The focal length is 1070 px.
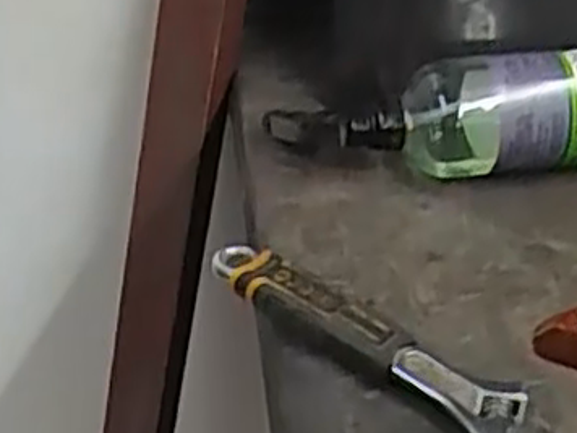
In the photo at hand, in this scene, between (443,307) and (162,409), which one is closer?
(443,307)

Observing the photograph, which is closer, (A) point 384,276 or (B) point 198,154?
(A) point 384,276

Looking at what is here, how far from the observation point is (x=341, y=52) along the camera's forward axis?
0.692m

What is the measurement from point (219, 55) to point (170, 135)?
3.34 inches

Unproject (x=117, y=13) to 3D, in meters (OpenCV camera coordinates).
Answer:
(-0.109, -0.129, 0.683)

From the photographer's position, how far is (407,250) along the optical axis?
55.0cm

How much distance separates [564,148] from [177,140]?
26.6cm

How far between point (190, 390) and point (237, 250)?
0.309 m

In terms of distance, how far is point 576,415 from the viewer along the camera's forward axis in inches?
18.17

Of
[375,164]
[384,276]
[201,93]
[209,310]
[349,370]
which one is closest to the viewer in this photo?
[349,370]

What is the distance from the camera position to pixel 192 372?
0.801 meters

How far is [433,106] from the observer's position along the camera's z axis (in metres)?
0.585

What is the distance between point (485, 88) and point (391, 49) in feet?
0.396

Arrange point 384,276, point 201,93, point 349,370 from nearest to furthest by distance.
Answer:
1. point 349,370
2. point 384,276
3. point 201,93

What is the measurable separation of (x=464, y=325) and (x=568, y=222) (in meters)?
0.109

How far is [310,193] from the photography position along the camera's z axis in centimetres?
58.9

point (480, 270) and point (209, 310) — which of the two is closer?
point (480, 270)

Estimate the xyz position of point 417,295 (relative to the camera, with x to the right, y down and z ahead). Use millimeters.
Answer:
(63, 39, 520)

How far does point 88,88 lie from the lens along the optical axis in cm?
73.5

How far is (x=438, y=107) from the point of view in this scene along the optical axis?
58.7 cm

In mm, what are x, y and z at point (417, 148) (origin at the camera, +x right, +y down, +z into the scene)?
(72, -38, 595)

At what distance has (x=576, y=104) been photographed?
1.896 feet

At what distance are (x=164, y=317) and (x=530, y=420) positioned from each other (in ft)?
1.287
